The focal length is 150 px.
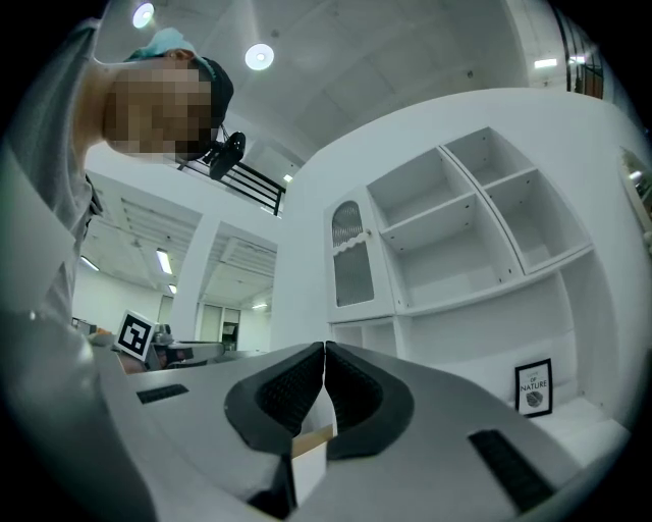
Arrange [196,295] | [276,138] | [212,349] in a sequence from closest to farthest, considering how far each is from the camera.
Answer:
[212,349] → [196,295] → [276,138]

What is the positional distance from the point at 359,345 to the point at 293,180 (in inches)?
98.83

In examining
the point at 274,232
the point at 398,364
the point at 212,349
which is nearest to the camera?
the point at 398,364

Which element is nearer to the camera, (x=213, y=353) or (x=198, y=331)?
(x=213, y=353)

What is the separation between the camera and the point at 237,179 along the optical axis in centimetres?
201.1

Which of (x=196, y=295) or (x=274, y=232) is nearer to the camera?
(x=196, y=295)

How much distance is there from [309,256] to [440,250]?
1.007m

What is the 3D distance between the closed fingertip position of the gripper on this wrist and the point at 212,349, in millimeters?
245

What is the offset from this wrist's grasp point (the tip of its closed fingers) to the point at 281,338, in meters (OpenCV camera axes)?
(-0.406, 0.628, 1.211)

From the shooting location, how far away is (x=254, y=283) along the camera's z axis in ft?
12.068

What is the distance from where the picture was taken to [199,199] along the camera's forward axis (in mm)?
1323

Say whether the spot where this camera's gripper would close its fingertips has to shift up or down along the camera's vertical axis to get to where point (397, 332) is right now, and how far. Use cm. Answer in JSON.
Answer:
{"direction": "down", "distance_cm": 16.5}

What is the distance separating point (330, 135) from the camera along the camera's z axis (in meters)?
3.508

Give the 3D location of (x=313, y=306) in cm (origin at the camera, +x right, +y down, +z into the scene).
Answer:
(-9.8, 30.8, 113.1)

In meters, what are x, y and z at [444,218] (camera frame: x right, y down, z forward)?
(0.454, -0.179, 0.492)

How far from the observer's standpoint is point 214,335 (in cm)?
484.9

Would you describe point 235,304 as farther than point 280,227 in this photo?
Yes

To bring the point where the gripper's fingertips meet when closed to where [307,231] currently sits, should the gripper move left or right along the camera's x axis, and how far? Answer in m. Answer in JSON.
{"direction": "left", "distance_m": 0.183}

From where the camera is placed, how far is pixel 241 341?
555.3 centimetres

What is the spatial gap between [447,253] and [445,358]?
45.1 cm

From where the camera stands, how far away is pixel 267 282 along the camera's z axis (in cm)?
358.0

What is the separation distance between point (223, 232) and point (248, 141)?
8.433 feet

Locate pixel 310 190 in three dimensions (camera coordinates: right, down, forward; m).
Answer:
(-0.195, -0.915, 1.755)

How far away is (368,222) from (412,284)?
0.353 meters

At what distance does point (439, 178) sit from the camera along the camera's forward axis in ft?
2.081

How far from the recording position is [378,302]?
50.7 centimetres

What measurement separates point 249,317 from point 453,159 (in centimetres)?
705.3
